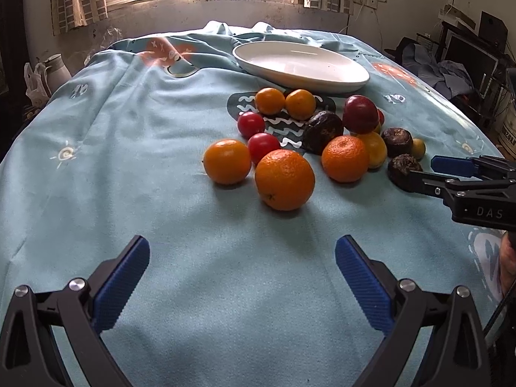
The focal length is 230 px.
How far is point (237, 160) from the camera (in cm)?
17.7
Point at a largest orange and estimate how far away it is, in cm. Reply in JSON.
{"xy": [283, 175], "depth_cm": 15.1}
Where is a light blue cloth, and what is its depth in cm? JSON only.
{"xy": [242, 319], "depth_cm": 11.0}
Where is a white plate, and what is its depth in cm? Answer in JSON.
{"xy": [290, 64], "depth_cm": 41.7}
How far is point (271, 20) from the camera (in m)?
1.058
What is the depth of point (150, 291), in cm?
12.0
